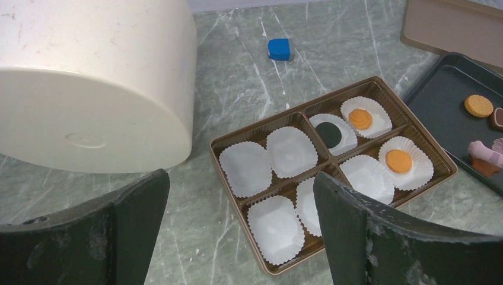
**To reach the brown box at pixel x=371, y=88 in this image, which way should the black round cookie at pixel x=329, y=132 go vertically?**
Up

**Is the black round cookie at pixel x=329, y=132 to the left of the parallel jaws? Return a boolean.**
False

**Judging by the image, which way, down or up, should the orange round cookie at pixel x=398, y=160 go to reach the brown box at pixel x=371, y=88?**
Up

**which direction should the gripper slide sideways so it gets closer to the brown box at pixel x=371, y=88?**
Right

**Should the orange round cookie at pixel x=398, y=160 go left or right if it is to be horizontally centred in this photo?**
Left

